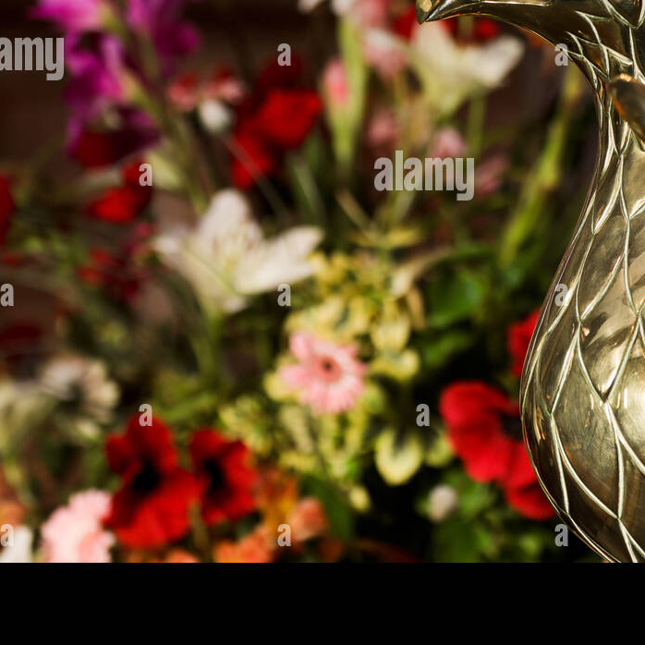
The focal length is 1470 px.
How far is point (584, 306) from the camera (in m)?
0.719
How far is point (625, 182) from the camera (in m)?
0.731
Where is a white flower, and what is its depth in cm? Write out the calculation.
Location: (236, 253)
Edges: (154, 249), (309, 257)
Span in pixels = sqrt((309 - 154)^2 + (257 - 249)^2) = 155 px
Real span ≈ 11.6 cm
Distance = focal length * real span / span in pixels = 1470 * 11.6 / 155 = 110.0 cm
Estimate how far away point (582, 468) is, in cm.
70.9
